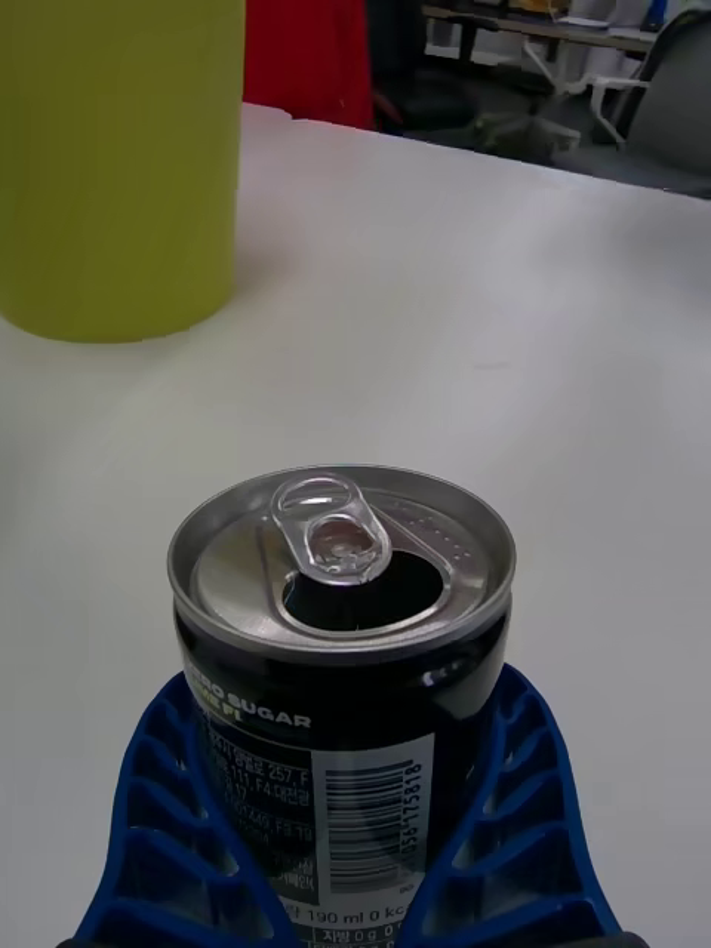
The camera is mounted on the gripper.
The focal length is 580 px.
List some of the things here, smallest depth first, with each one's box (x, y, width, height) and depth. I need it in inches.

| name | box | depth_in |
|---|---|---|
| yellow-green cup | [0, 0, 244, 341] | 10.6 |
| red object | [244, 0, 129, 129] | 30.8 |
| gray office chair | [554, 13, 157, 185] | 76.4 |
| black office chair | [366, 0, 112, 135] | 90.0 |
| wooden desk | [424, 3, 232, 50] | 114.7 |

